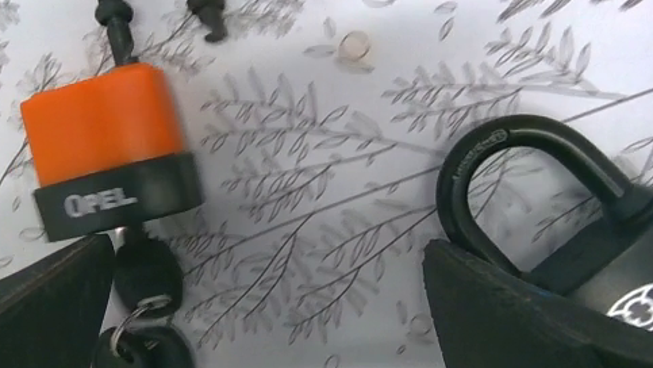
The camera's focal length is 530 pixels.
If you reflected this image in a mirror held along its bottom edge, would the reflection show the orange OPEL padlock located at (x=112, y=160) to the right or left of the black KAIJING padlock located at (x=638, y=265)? left
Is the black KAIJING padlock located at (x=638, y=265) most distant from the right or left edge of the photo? left
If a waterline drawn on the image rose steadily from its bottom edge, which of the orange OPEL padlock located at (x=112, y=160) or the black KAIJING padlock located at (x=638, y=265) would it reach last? the orange OPEL padlock
